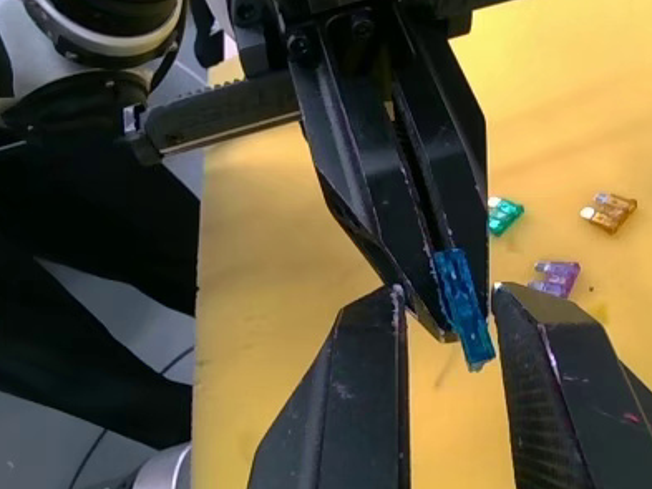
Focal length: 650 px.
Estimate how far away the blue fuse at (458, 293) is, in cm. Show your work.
True span ≈ 1.9 cm
Endpoints: (445, 250), (481, 367)
Apparent span = √((481 - 445)² + (367 - 250)²) = 122 px
Distance = focal length × true span / apparent span = 650 × 1.9 / 122 = 10.1 cm
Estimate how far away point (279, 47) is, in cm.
15.1
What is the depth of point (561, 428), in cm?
6.6
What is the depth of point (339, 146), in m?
0.12
